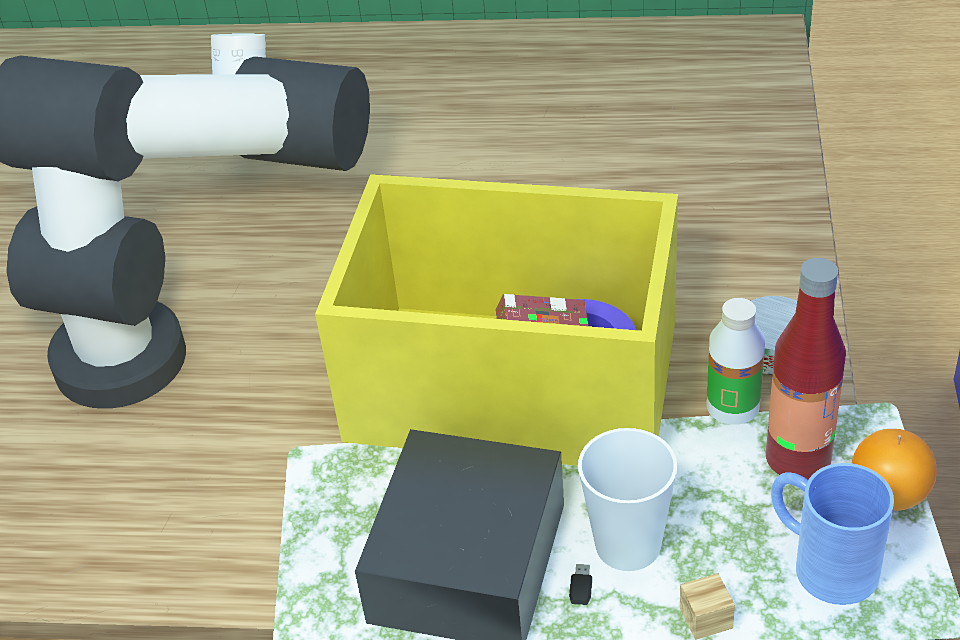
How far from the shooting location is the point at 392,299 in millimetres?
1517

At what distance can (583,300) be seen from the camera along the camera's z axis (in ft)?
4.60

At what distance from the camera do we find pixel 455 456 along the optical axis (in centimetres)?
129.5

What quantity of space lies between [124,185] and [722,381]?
779 millimetres

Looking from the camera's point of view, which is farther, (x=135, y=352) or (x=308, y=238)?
(x=308, y=238)

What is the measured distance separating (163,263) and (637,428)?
0.50 meters

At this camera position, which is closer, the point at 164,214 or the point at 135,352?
the point at 135,352

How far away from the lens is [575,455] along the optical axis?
136.6 centimetres

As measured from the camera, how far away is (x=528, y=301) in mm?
1384

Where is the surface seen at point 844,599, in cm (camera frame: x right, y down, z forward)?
(30.6, 23.5, 123.8)

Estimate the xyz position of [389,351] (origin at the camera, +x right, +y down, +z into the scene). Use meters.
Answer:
(-0.081, 0.028, 1.317)

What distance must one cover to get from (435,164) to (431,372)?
1.519ft

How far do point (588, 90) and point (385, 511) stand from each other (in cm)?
74.5

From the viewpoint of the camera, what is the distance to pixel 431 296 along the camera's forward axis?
1.52 meters

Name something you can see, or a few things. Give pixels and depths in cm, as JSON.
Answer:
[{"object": "USB stick", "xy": [581, 585], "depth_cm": 126.7}, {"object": "mug", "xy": [833, 548], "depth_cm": 119.6}]

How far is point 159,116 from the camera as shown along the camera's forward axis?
1368 mm

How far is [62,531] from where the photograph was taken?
4.481 ft

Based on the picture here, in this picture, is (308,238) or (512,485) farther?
(308,238)
